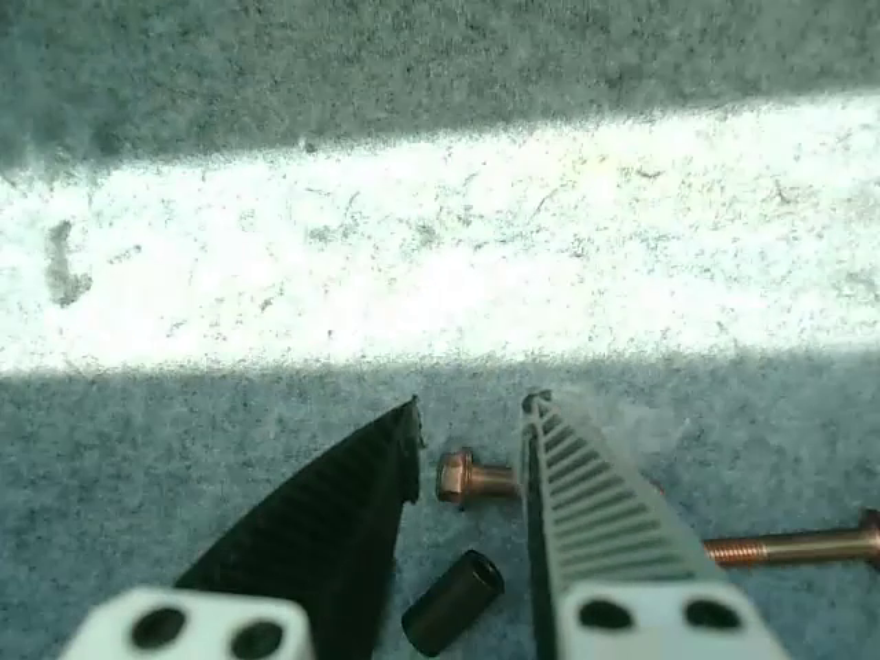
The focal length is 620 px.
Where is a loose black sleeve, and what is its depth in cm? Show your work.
Pixel: (454, 600)
Endpoints: (433, 584), (472, 623)
Apparent span = sqrt((472 - 433)**2 + (623 - 584)**2) = 55 px
True span ~ 1.7 cm
Depth = focal length * true span / apparent span = 620 * 1.7 / 55 = 19.2 cm
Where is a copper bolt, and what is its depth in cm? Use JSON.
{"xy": [470, 476], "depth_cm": 20.6}
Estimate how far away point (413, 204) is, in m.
0.197
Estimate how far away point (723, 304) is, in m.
0.200
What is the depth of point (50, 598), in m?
0.219
